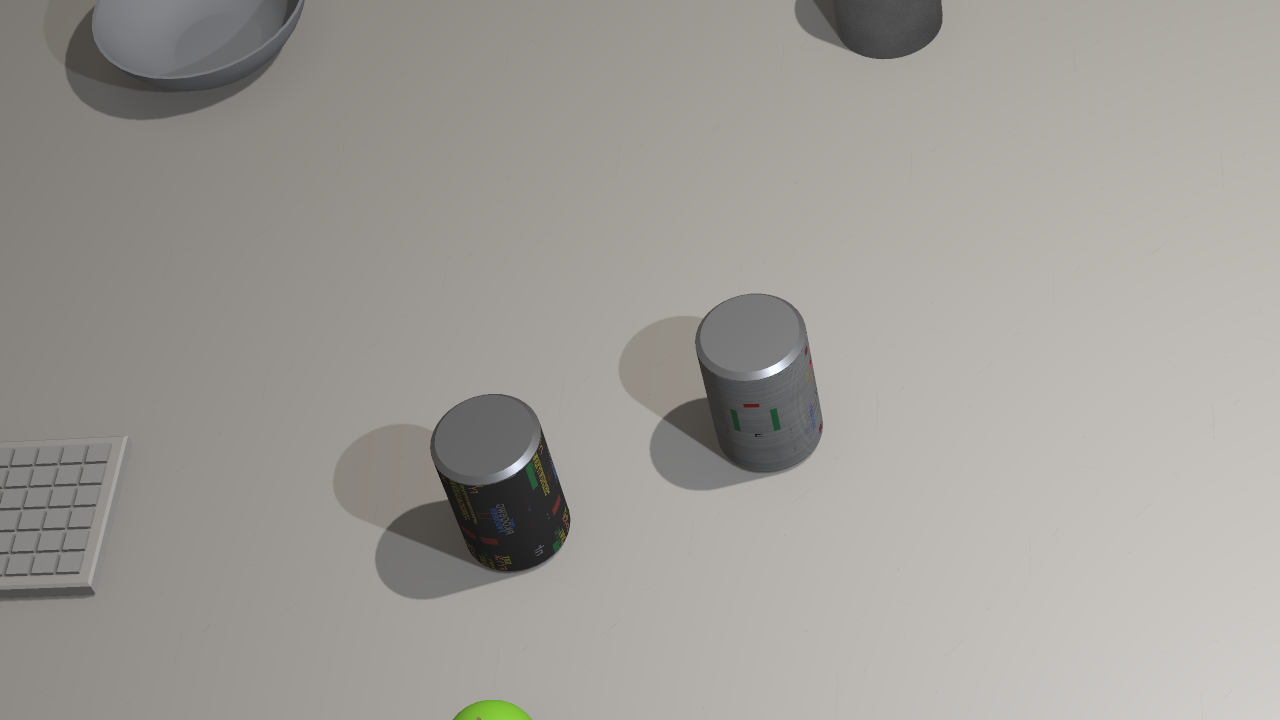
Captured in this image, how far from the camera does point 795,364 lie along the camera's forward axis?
61.79 inches

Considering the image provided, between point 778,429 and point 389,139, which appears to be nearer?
point 778,429

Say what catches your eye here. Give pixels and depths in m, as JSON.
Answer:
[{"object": "can", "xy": [501, 482], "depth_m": 1.547}]

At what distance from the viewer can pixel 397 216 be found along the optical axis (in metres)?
1.856

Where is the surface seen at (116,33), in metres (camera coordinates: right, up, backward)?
(-0.436, 0.272, -1.996)

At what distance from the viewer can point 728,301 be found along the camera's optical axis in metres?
1.601

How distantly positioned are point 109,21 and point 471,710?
779 mm

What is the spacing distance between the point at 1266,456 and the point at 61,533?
2.729ft

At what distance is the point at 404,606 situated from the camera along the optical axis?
162.7 cm

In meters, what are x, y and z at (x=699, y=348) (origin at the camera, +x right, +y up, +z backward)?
(0.039, 0.008, -1.583)

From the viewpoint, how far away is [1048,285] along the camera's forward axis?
5.594 feet

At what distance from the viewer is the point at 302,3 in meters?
1.952

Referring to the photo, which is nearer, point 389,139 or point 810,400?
point 810,400

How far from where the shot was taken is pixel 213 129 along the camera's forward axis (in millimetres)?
1952

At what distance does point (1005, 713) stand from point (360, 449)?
19.93 inches

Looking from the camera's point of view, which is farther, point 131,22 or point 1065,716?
point 131,22

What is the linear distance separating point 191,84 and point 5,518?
408mm

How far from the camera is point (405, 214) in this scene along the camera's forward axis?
6.089ft
